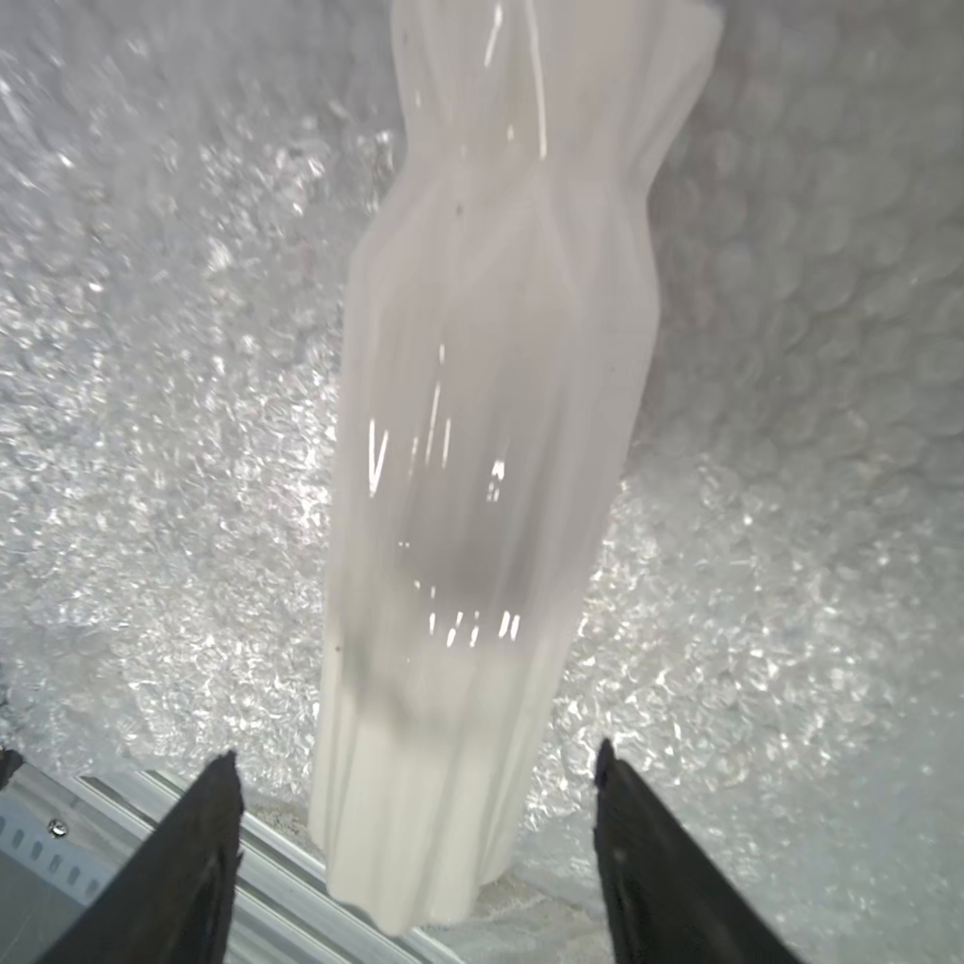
The bubble wrap at (909, 651) lies to the gripper's right.
The camera's distance to the bubble wrap at (909, 651) comes out to 14.8 cm.
